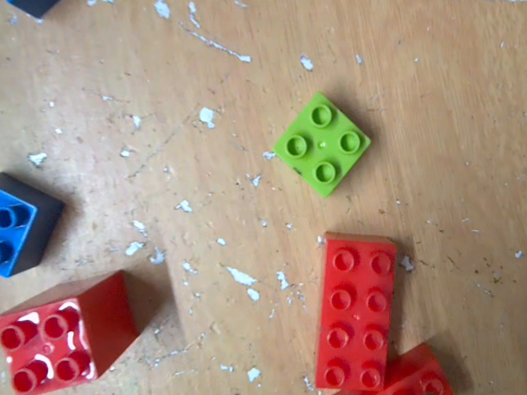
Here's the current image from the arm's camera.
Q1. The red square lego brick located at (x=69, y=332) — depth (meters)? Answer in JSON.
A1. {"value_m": 0.149}

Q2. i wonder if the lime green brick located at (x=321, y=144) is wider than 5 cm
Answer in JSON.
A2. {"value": false}

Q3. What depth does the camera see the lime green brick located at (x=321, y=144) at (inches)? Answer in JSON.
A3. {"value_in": 6.7}

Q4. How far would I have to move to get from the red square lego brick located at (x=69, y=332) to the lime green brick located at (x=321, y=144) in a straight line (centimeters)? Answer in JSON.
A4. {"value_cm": 11.8}

